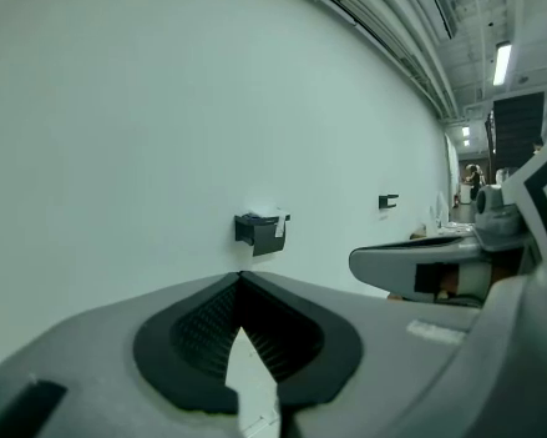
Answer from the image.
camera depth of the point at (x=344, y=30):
103.2 cm
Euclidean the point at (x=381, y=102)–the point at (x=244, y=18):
129.1 cm
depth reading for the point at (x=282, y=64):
71.4 cm
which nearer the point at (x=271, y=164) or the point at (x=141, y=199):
the point at (x=141, y=199)
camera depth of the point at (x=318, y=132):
88.2 cm
